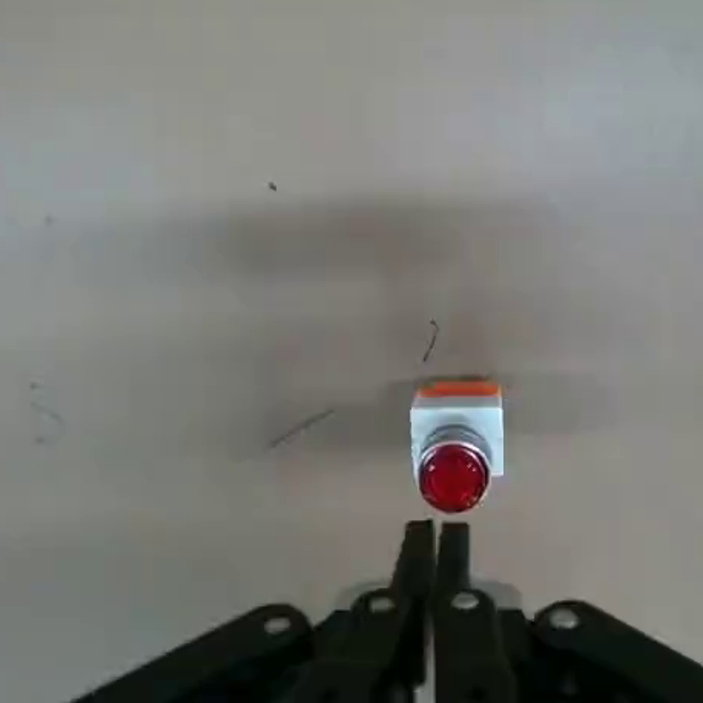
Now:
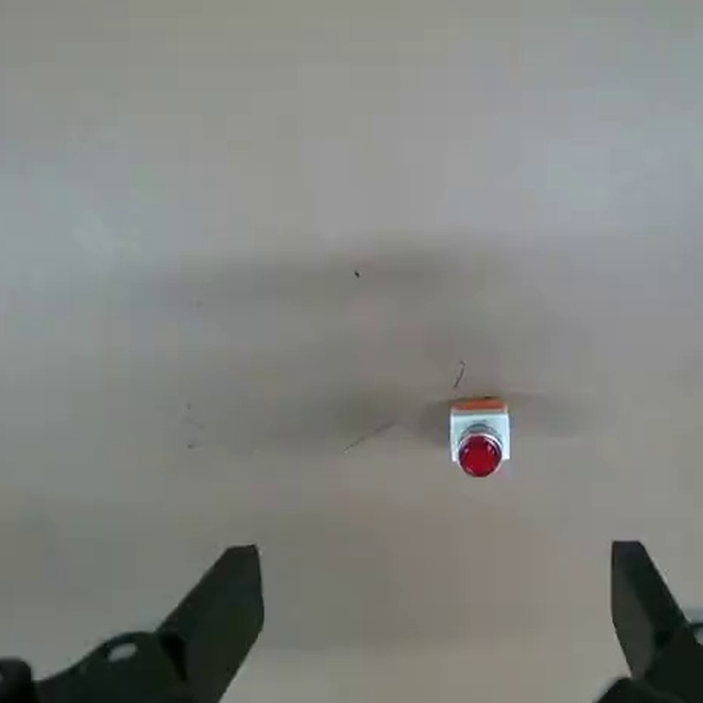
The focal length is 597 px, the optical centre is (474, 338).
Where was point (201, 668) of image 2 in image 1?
on the gripper
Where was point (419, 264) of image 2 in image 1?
[369, 173]
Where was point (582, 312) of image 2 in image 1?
[616, 250]
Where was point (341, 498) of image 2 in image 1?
[263, 514]
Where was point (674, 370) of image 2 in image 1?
out of view
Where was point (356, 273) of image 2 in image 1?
[274, 187]
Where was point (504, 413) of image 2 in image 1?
[495, 404]
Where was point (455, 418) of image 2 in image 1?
[418, 411]
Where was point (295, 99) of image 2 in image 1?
out of view
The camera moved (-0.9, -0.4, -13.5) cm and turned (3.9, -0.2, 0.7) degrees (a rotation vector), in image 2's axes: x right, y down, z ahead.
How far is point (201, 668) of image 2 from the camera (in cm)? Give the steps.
Same point in image 1: it moves with the camera, so can't triangulate
Depth ≈ 11.1 cm
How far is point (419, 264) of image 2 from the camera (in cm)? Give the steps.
Same point in image 1: (369, 173)
Lens distortion: small
Without the rotation = (369, 173) rotated by (-3.9, 0.2, -0.7) degrees = (371, 217)
Shift in x = 371 − 419 = -48 px
Pixels from centre = 371 − 474 = -103 px
Depth = (focal length × move right − pixels from centre × move ahead) / shift = (597 × (-0.9) − (-103) × (-13.5)) / (-48) = (-537.3 − 1390.5) / (-48) = -1927.8 / (-48) = 40.2 cm
